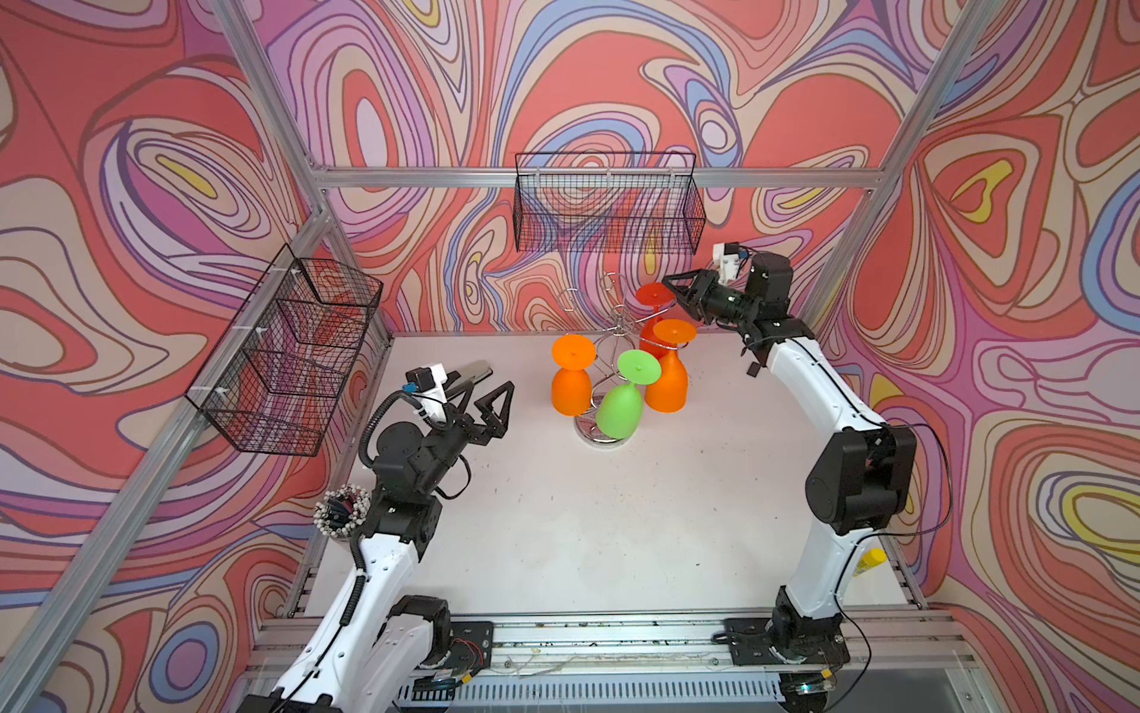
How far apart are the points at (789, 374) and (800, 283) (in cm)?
67.1
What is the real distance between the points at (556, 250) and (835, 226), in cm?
67.7
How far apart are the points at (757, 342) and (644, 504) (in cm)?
42.8
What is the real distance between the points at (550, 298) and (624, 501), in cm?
57.7
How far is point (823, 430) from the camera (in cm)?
56.0
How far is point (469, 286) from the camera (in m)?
1.163
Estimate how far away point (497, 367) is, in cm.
116.3
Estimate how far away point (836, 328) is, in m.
1.134
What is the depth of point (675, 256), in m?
1.117
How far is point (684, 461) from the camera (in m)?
0.983
